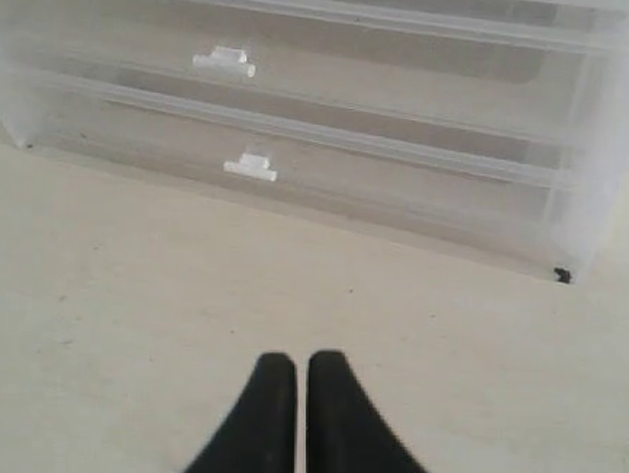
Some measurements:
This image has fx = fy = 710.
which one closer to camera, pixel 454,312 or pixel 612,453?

Pixel 612,453.

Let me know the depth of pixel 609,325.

35.3 cm.

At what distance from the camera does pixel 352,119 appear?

35.0 cm.

